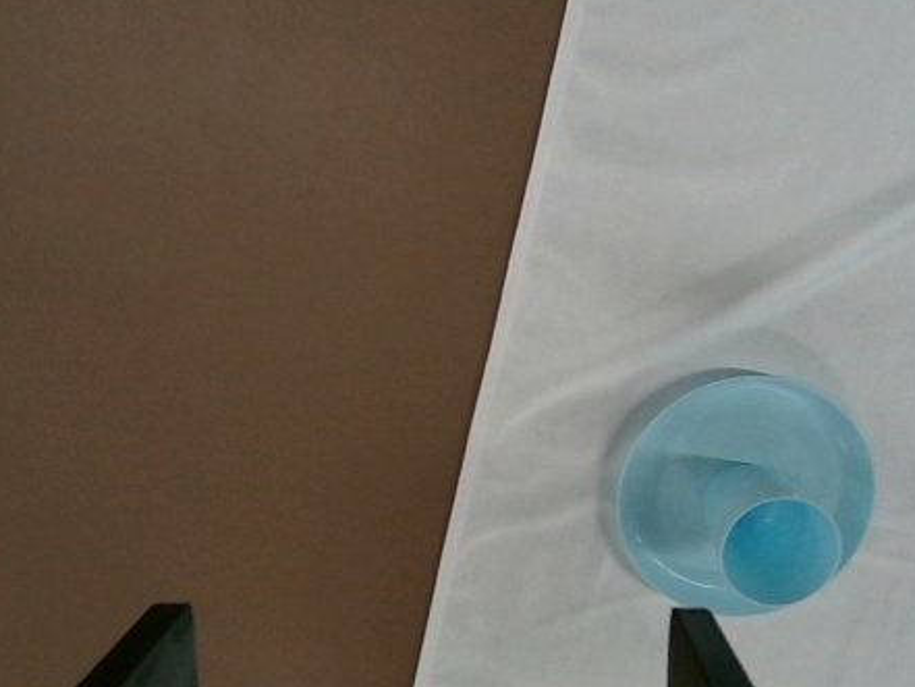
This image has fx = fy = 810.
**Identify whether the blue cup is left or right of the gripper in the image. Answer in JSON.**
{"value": "right"}

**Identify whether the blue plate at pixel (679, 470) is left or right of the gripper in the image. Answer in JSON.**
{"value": "right"}

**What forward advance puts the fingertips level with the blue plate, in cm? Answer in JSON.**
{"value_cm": 41.3}

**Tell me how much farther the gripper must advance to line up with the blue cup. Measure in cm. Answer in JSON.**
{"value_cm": 36.8}

